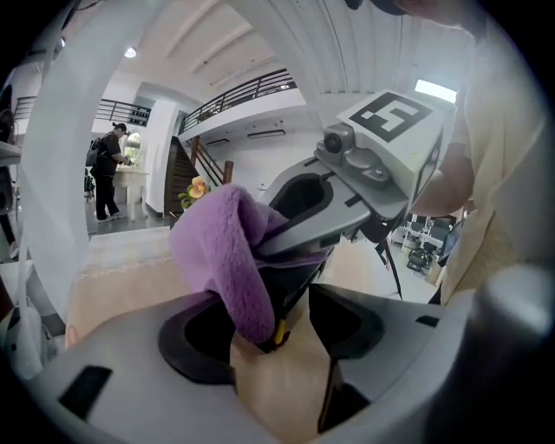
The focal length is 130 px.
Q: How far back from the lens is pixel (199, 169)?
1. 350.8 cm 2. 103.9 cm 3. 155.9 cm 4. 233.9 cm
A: 1
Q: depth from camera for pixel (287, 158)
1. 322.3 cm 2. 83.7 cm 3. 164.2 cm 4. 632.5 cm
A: 1
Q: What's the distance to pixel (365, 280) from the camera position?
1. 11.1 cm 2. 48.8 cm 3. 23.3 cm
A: 3
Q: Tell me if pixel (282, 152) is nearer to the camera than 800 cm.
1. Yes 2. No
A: 1
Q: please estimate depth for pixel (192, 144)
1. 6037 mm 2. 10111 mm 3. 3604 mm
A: 3
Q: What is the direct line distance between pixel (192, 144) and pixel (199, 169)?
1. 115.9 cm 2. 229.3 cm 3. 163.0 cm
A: 1
